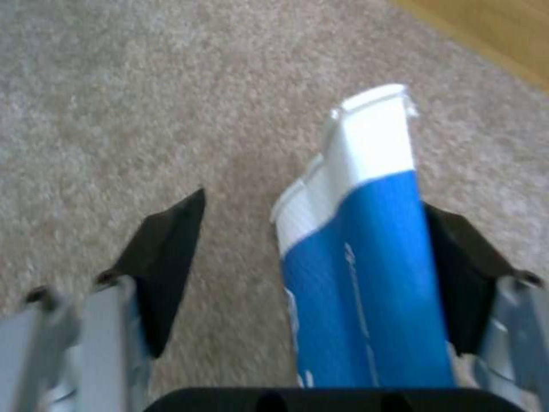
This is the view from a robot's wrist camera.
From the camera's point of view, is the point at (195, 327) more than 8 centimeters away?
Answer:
Yep.
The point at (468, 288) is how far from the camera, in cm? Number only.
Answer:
8.5
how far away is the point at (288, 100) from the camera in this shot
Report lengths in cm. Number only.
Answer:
20.9
